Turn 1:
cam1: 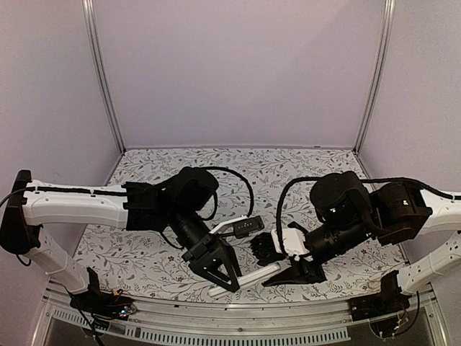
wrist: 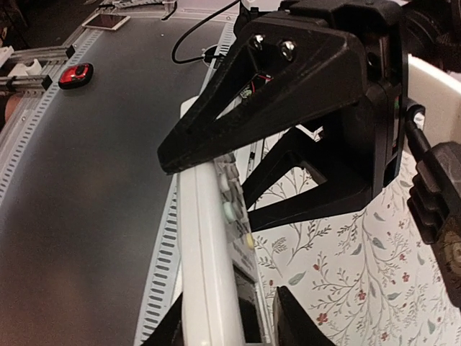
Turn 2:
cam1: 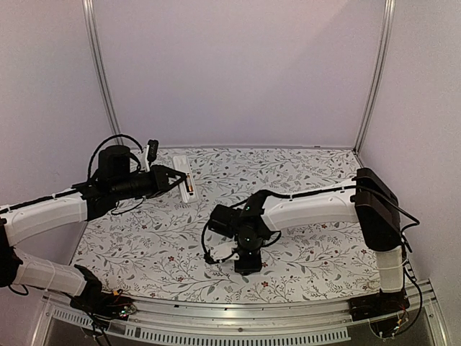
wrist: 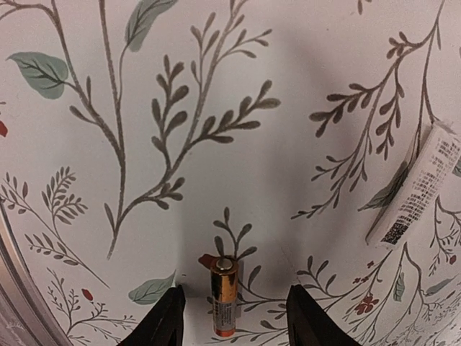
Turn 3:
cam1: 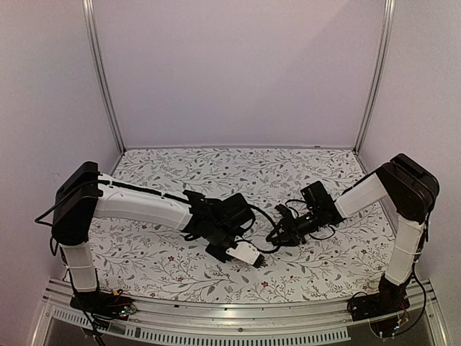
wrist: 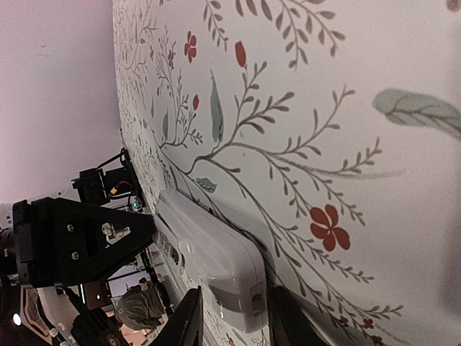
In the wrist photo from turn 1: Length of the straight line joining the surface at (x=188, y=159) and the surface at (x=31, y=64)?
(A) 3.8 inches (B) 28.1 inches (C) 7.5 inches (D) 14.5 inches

B

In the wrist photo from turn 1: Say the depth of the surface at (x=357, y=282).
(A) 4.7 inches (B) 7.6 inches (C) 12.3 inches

C

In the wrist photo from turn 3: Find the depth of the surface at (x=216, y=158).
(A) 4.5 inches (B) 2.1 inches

A

